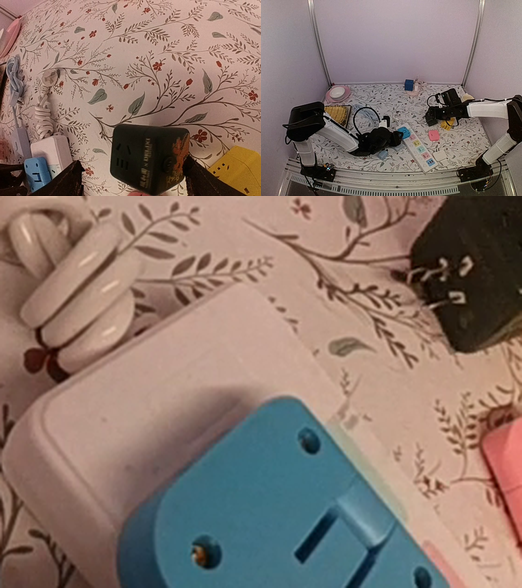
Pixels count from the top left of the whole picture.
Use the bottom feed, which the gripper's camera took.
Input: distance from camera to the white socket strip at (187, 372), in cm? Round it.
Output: Maybe 14 centimeters.
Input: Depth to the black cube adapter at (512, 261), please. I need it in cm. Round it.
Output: Looks like 24 centimeters.
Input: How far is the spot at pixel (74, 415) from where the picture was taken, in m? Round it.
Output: It's about 0.12 meters away.
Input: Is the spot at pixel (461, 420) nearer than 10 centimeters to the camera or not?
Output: nope
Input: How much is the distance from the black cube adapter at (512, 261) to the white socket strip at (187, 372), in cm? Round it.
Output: My estimate is 16 centimeters.
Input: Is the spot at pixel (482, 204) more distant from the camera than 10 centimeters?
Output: yep
